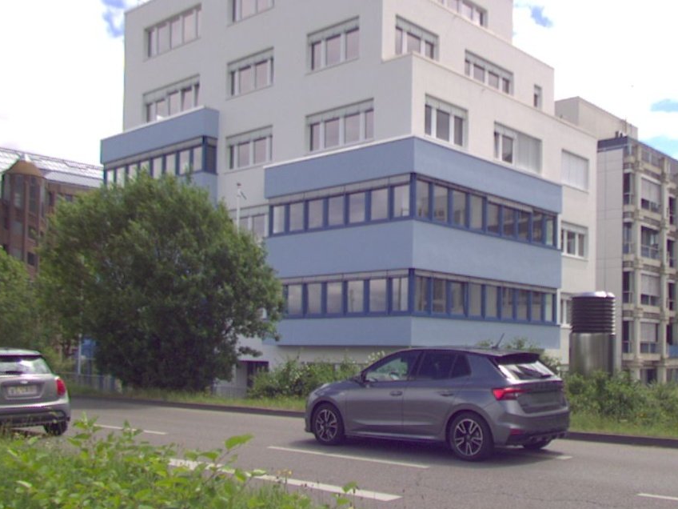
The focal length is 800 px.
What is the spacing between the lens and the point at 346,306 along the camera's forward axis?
109 feet

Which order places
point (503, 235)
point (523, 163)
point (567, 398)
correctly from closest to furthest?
point (567, 398)
point (503, 235)
point (523, 163)

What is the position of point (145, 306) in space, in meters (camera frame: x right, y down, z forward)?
(-4.87, 1.32, 20.71)

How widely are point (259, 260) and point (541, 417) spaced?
14260 millimetres

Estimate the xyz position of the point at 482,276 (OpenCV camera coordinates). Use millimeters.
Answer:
(6200, 900, 33955)

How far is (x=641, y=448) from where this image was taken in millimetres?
10575

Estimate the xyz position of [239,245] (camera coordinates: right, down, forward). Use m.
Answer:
(-2.58, -0.22, 21.33)

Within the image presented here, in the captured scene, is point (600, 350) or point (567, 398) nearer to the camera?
point (567, 398)

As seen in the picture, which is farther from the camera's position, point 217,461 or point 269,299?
point 269,299

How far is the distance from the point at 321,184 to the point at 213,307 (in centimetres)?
1445

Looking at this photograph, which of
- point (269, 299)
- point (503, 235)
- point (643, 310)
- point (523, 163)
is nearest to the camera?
point (269, 299)

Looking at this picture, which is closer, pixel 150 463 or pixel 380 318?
pixel 150 463

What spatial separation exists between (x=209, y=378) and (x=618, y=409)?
14087 millimetres

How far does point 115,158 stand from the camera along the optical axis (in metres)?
47.3

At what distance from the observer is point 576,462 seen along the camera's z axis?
31.3 feet

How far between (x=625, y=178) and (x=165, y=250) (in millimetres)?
44028

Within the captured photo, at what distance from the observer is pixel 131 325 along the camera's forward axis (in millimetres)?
21020

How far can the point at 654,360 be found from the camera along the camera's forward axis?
192 ft

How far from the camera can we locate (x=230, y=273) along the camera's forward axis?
74.3 ft

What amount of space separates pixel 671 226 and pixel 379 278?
42.4 meters

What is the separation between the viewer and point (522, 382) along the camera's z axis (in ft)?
30.5

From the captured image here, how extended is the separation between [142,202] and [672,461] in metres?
16.3

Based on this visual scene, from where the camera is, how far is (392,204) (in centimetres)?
3198
